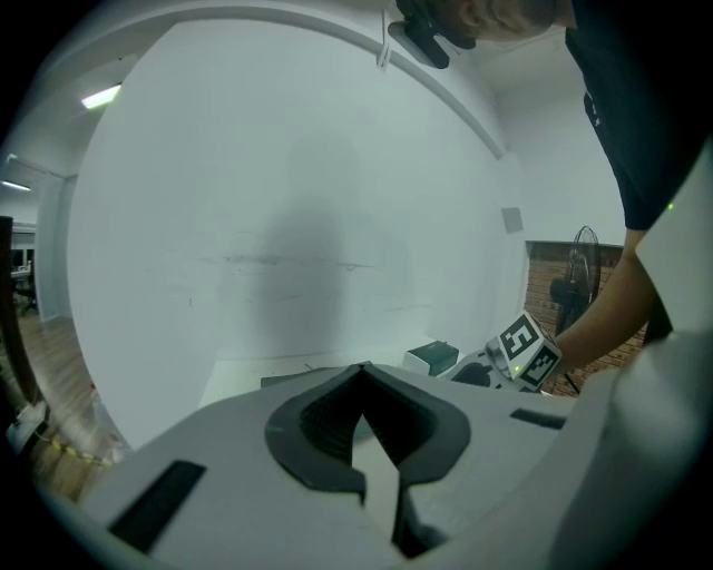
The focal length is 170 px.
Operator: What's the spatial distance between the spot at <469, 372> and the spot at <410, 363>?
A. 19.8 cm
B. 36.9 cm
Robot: A
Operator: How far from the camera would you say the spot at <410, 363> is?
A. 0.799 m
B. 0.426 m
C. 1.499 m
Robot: B
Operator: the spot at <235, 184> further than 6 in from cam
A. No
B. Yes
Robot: B
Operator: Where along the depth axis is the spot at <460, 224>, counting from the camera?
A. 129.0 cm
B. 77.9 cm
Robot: B
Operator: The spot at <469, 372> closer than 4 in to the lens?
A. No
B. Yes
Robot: A
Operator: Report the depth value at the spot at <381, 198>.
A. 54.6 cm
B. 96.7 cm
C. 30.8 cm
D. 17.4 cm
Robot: A
